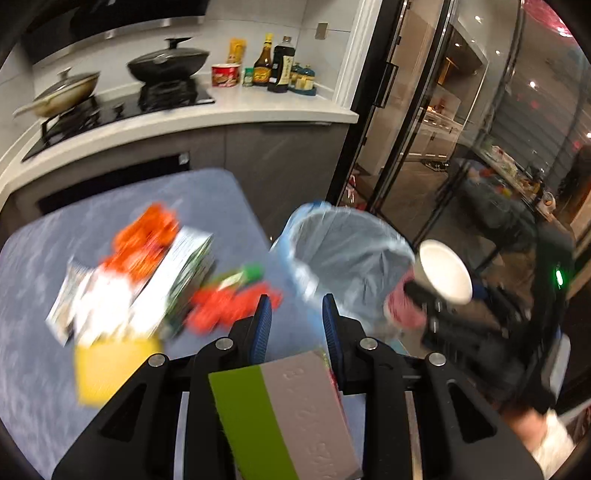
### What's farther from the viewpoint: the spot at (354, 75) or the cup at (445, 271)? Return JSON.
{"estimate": "spot at (354, 75)"}

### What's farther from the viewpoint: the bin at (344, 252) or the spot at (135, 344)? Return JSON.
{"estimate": "bin at (344, 252)"}

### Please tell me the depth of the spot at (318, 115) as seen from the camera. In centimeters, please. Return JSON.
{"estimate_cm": 72.4}

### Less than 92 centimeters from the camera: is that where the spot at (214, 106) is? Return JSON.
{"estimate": true}

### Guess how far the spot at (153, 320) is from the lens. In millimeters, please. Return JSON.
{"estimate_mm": 185}

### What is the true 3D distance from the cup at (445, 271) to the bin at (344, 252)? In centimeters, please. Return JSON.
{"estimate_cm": 31.7}

